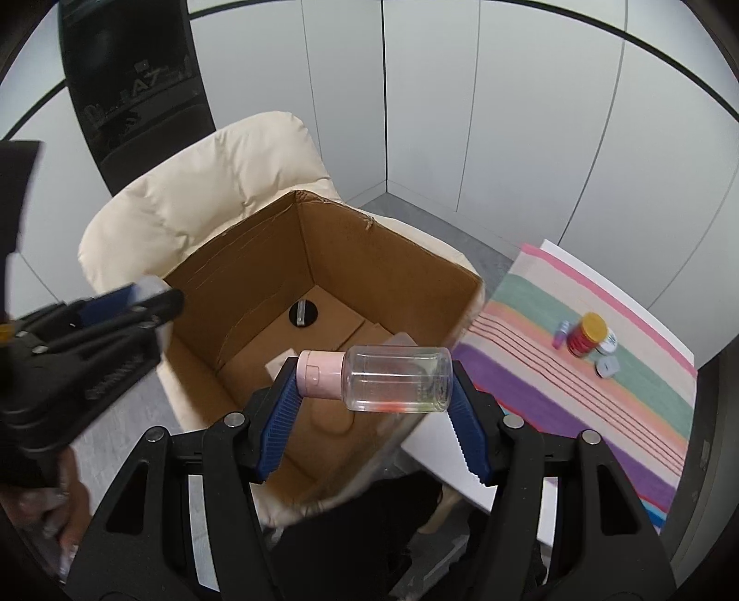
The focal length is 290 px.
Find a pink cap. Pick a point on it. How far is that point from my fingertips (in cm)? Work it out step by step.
Where the fingertips would meet: at (373, 371), depth ≈ 12.9 cm
Pink cap: at (319, 368), depth ≈ 11.1 cm
Forward = object depth − fingertip depth = 11.1 − 12.9 = -1.8 cm
Right of the fingertips ≈ -2.2 cm
Down from the fingertips ≈ -0.6 cm
Straight-line distance = √(forward² + right² + down²) = √((-1.8)² + (-2.2)² + (-0.6)²) = 2.9 cm
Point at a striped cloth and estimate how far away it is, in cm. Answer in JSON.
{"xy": [524, 309], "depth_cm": 44.3}
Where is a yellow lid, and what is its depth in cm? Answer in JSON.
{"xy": [594, 326], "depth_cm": 34.6}
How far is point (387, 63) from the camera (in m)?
0.895
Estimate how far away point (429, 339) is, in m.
0.401
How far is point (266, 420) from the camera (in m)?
0.074
